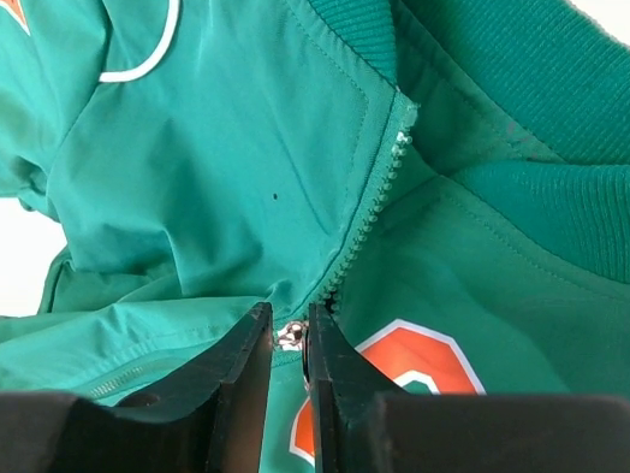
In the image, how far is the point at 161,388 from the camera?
0.262 ft

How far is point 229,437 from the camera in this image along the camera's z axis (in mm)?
71

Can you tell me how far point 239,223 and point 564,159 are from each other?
118 millimetres

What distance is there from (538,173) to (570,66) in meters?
0.028

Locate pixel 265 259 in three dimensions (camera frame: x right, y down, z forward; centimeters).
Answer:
(-2.0, 0.9, 19.0)

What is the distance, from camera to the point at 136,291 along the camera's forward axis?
231 mm

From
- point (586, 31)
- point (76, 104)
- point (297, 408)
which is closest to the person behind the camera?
point (586, 31)

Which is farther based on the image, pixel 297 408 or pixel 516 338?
pixel 297 408

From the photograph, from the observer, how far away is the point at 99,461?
3.6cm

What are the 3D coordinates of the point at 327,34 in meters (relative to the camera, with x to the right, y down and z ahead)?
(0.003, -0.051, 0.120)

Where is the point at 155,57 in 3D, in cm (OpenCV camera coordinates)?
(-6.4, -7.2, 19.0)

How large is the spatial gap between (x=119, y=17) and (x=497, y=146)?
154 millimetres

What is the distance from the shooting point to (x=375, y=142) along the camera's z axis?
4.61 inches

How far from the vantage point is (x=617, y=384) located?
133 millimetres

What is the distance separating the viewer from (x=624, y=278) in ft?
0.410

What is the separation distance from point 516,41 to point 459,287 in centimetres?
7.4

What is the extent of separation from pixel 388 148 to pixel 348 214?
0.023 m

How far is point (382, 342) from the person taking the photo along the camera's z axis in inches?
6.61

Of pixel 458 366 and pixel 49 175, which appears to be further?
pixel 49 175

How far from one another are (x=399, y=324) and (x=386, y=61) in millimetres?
91

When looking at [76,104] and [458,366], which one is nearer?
[458,366]

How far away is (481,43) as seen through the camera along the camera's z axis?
0.129 meters

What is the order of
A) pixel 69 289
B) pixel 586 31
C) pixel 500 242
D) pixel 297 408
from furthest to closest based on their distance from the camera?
pixel 69 289
pixel 297 408
pixel 500 242
pixel 586 31
